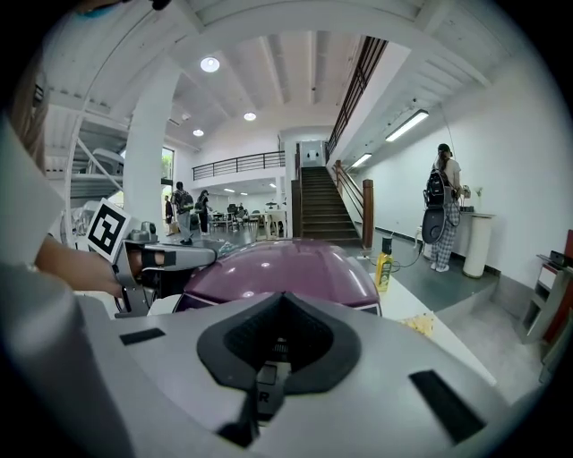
In this image, which is closer: the staircase at column 321, row 207 or the point at column 357, row 241?
Answer: The point at column 357, row 241.
What distance is the point at column 235, row 173 from the camera at? A rough figure will do.
Answer: Around 6.6m.
How far off is the point at column 226, row 135 from whoever took this picture? A rough figure will do.
Answer: Around 6.3m.
what depth is the point at column 175, row 156 at
A rough figure will do.
Answer: Around 5.4m.
